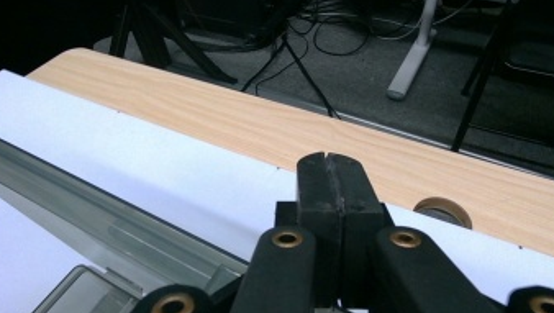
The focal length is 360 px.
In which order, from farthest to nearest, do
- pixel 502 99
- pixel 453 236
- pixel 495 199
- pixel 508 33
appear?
pixel 502 99
pixel 508 33
pixel 495 199
pixel 453 236

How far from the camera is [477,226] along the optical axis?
293 millimetres

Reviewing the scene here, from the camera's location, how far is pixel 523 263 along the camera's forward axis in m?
0.242

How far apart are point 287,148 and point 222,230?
0.120 m

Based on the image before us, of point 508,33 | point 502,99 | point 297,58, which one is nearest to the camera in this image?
point 508,33

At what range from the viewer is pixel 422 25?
1.432 metres

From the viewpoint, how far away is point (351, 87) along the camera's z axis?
4.601ft

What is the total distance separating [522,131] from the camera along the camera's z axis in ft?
3.872

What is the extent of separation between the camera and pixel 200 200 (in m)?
0.311

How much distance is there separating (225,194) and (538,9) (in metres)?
0.994

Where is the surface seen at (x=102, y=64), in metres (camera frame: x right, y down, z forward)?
(-0.241, -0.127, 0.507)

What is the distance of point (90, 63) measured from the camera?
51.1cm

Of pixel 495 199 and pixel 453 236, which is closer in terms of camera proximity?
pixel 453 236

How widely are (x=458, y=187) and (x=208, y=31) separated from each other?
1.552 m

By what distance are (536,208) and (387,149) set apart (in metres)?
0.140

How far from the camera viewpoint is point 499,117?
4.053ft

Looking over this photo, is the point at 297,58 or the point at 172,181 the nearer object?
the point at 172,181

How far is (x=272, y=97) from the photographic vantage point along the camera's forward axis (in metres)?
1.407

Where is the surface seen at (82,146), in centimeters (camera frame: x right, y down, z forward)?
(-19.6, -1.0, 36.9)

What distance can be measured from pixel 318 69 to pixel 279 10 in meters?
0.348

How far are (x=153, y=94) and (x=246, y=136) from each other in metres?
0.148

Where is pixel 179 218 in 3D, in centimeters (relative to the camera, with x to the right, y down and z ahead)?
(-8.1, 5.2, 30.0)

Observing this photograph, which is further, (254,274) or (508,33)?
(508,33)
